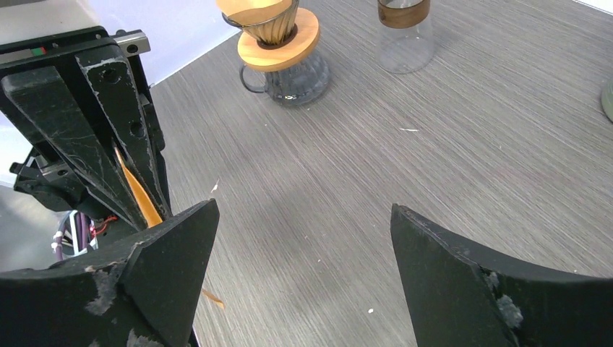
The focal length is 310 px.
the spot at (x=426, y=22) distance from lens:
0.429 m
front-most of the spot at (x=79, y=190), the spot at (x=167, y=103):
the spot at (x=79, y=190)
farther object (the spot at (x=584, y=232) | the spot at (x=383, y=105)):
the spot at (x=383, y=105)
